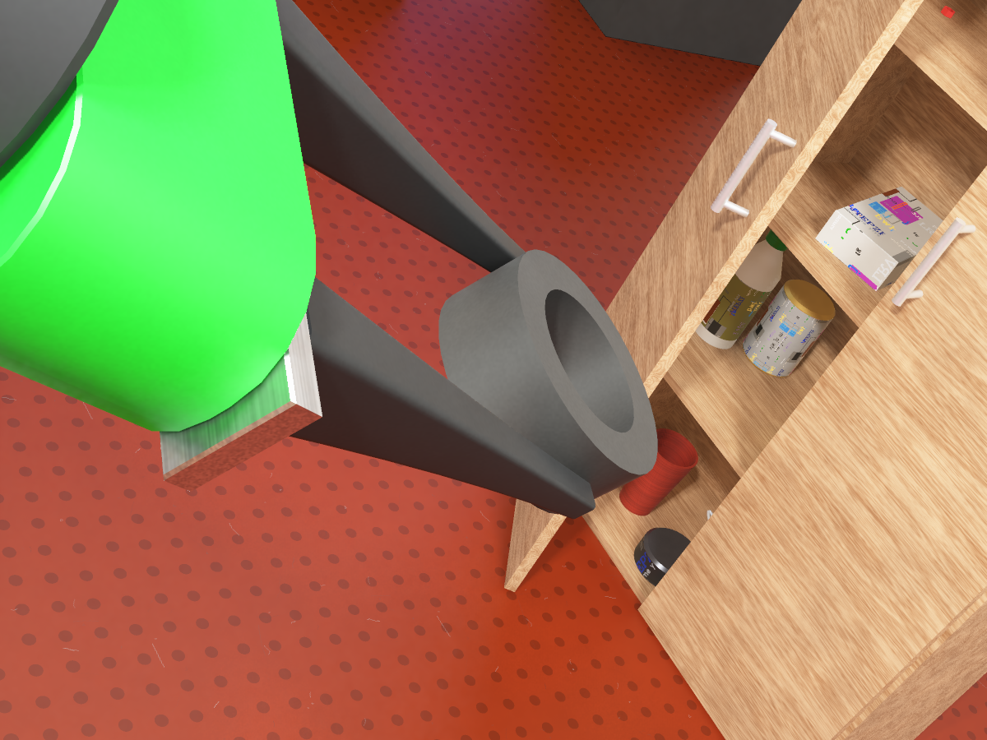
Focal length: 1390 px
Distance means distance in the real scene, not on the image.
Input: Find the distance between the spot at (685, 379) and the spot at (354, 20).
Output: 120 cm
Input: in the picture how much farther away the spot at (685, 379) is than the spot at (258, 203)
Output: 153 cm
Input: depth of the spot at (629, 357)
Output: 30 cm
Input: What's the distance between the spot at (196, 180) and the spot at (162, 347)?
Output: 2 cm
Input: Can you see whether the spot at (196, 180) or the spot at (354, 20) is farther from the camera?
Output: The spot at (354, 20)
